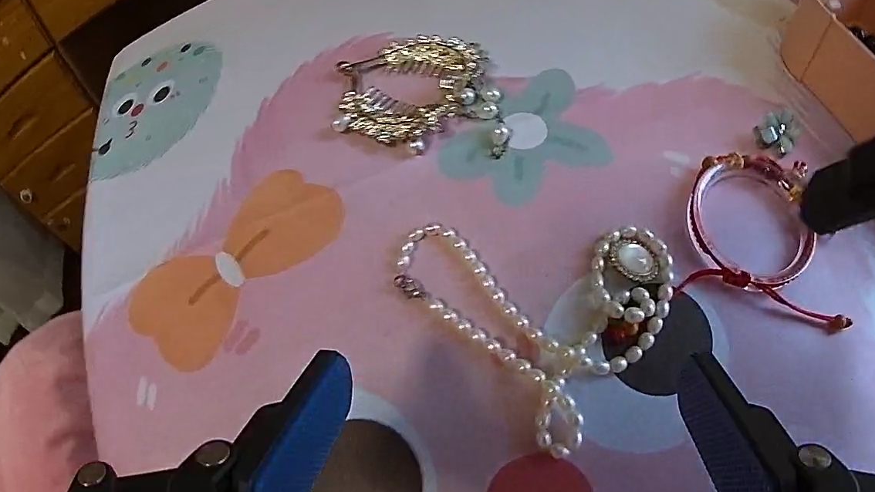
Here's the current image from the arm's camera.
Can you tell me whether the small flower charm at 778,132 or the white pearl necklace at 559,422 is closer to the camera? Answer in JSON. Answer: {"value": "white pearl necklace"}
